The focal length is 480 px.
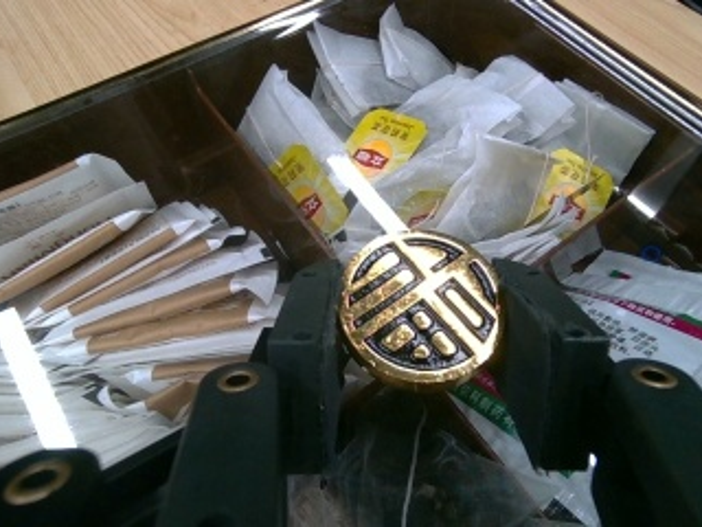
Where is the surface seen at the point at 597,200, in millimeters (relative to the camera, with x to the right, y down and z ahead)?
(78, -20, 147)

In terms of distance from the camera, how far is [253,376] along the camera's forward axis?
0.069m

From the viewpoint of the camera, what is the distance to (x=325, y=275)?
9.4 centimetres

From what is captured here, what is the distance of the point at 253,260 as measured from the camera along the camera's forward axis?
147mm

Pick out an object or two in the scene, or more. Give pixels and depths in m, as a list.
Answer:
- knob we see tea bags [422,310]: 0.089 m

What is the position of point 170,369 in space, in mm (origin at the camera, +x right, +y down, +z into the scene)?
(-43, 26, 117)

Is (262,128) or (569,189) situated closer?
(569,189)

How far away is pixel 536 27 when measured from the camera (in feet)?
0.597

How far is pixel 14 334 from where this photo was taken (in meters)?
0.136

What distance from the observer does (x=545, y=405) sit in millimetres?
72

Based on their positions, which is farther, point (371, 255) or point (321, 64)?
point (321, 64)

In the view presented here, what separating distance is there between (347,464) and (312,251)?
6.0cm

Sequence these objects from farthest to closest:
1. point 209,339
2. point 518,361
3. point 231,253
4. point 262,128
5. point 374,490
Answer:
point 262,128 → point 231,253 → point 209,339 → point 374,490 → point 518,361

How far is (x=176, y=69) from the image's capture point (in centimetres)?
16.3

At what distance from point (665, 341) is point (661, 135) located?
2.97 inches

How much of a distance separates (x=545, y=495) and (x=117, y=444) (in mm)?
95

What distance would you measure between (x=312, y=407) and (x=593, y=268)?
142 mm

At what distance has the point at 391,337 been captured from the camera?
86 mm
